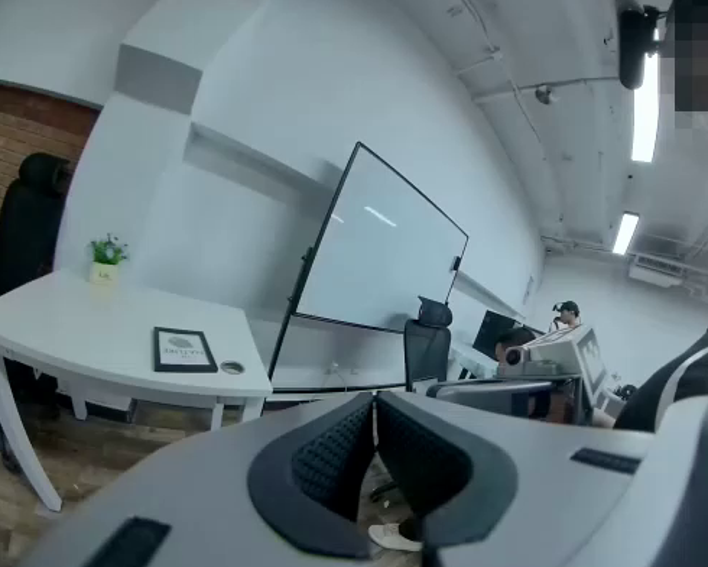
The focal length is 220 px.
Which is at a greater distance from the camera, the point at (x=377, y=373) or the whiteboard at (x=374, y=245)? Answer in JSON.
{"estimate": "point at (x=377, y=373)"}

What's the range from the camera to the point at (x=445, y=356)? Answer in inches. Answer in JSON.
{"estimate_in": 52.3}

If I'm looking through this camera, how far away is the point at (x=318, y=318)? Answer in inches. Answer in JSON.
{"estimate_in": 43.0}

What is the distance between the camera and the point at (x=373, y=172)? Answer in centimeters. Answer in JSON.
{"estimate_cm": 105.9}

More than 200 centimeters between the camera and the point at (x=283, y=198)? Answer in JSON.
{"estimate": false}

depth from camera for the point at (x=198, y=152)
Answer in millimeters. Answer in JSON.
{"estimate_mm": 859}

